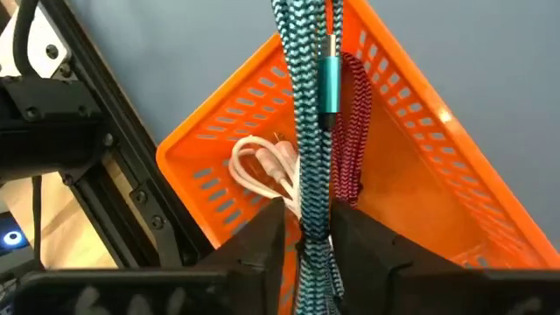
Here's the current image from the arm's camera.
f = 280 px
* **the point at (193, 229) distance to camera (mm):** 194
* **the point at (108, 163) camera range (mm):** 225
* **camera-nearest of the point at (519, 176) and the point at (318, 65):** point at (318, 65)
* **the point at (53, 107) to the point at (186, 197) straight line (mm):** 97
* **nearer of the point at (53, 107) and the point at (332, 278):** point at (332, 278)
* **Distance (the point at (519, 176), the point at (318, 65)) (mm):** 134
